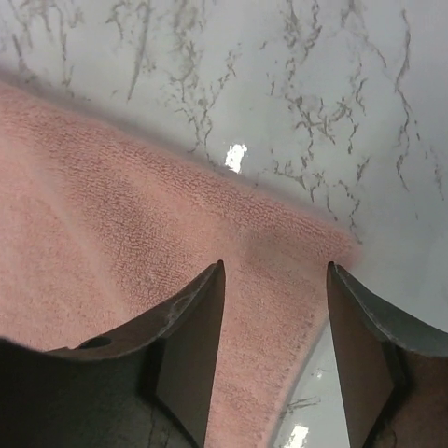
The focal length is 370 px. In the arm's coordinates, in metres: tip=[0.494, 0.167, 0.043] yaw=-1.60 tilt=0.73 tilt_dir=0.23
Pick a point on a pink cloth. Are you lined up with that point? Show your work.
Pink cloth: pixel (101, 223)
Where the gripper would land, going straight down: (287, 259)
Offset right in the image ≈ -0.089 m
Offset up in the image ≈ 0.017 m
Image right, in the arm's axes = (cos(yaw), sin(yaw)) = (cos(-1.60), sin(-1.60)) = (-0.029, -1.000)
Image up, in the arm's axes = (-sin(yaw), cos(yaw)) = (1.000, -0.029)
Move = offset right × image right + offset up × image up = -0.089 × (-0.029, -1.000) + 0.017 × (1.000, -0.029) = (0.020, 0.089) m
Goal = tip + move = (0.494, 0.167) + (0.020, 0.089) = (0.514, 0.256) m
Distance to move = √(0.020² + 0.089²) = 0.091 m
Lined up (within 0.02 m)? 0.091 ≥ 0.02, so no
